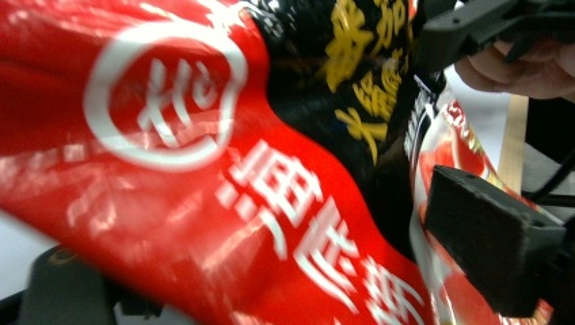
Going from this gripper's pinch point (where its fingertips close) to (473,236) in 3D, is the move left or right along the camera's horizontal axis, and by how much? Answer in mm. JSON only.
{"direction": "right", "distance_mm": 37}

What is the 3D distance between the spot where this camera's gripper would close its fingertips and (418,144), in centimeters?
4.2

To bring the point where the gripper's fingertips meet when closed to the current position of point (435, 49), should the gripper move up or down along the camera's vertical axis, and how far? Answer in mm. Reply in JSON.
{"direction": "up", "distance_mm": 52}

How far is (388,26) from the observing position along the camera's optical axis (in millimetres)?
102

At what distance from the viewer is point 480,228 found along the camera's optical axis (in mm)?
71

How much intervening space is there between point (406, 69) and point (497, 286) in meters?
0.08

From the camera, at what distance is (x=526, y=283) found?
6.2 cm

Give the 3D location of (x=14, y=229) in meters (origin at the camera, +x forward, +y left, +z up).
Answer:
(0.106, 0.099, -0.024)

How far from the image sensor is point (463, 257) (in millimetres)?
75

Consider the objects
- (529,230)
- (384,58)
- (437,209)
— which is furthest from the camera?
(384,58)

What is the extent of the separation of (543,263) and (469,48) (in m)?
0.10

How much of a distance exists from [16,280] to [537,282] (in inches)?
5.82

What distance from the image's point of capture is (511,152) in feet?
0.80

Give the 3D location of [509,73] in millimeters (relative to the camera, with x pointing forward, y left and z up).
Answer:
(159, -120, 48)

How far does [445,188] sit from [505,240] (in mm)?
21

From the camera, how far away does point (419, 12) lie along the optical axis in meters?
0.13

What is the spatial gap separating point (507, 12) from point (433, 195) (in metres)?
0.10

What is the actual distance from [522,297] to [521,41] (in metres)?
0.12

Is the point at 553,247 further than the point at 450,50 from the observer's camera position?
No

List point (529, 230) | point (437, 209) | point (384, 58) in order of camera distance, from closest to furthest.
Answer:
point (529, 230)
point (437, 209)
point (384, 58)

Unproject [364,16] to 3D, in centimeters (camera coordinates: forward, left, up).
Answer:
(9.7, -2.5, 4.9)

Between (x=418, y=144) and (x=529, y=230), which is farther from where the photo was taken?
(x=418, y=144)

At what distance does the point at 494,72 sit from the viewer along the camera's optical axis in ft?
0.53

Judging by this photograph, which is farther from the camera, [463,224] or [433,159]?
[433,159]

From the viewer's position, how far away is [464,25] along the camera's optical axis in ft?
0.37

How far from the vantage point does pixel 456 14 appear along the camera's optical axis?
0.12 meters

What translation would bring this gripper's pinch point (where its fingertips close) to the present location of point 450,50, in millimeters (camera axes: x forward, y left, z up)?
(3, -56, 52)
